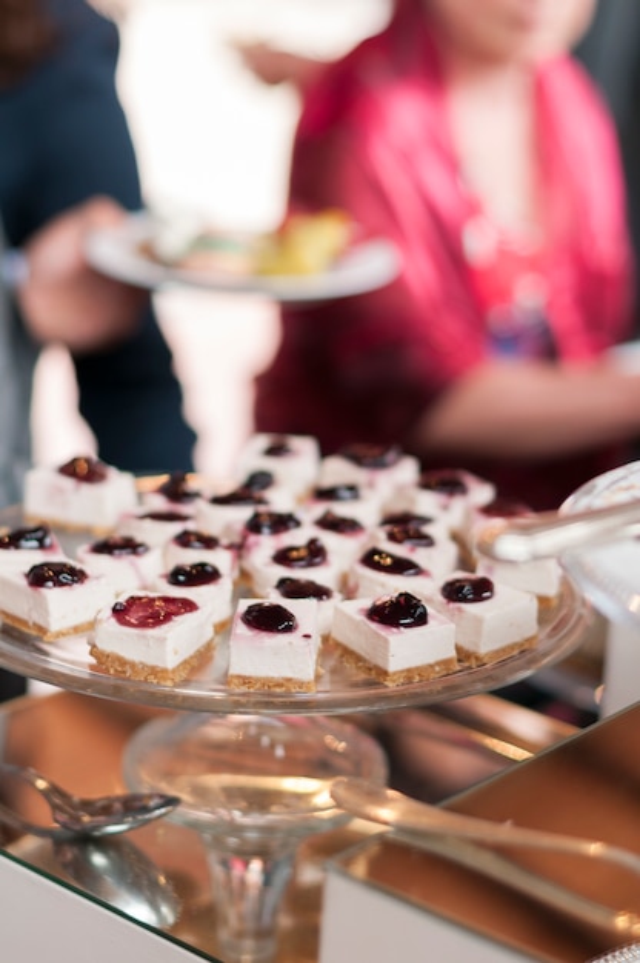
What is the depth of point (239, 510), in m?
1.16
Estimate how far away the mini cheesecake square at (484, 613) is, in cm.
101.2
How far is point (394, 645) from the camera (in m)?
0.99
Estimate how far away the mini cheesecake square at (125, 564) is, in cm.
107.4
